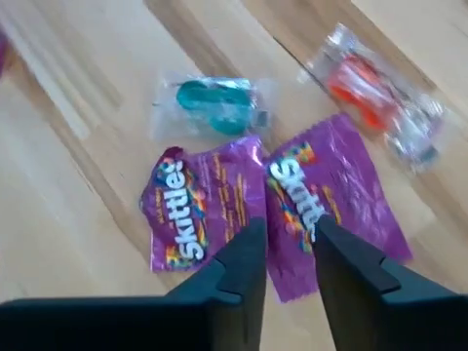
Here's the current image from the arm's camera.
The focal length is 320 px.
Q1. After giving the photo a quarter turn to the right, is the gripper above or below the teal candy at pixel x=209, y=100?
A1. below

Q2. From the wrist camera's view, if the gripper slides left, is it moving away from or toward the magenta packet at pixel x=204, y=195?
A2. toward

